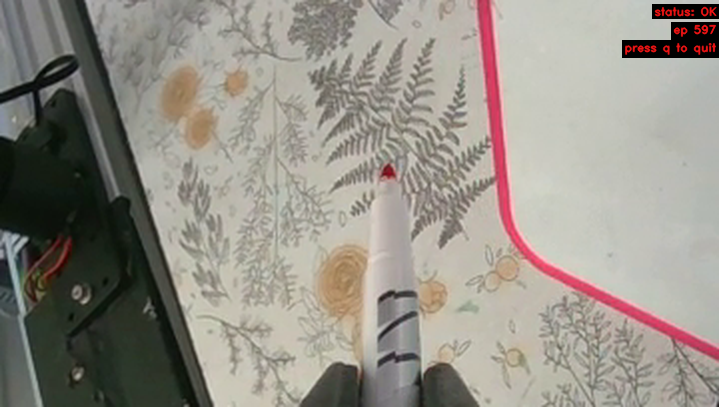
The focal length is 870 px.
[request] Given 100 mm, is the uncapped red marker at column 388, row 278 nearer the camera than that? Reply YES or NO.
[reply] NO
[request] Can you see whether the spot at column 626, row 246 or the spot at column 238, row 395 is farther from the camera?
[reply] The spot at column 238, row 395
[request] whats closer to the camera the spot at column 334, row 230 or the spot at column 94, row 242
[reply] The spot at column 334, row 230
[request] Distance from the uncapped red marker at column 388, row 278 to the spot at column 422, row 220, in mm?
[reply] 297 mm
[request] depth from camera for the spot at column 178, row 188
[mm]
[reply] 578 mm
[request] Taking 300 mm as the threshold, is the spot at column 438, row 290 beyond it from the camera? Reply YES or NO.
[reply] YES
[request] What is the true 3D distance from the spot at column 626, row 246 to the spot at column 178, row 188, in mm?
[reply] 333 mm
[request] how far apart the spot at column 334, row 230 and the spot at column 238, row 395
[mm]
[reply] 110 mm
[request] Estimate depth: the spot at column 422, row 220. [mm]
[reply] 448 mm
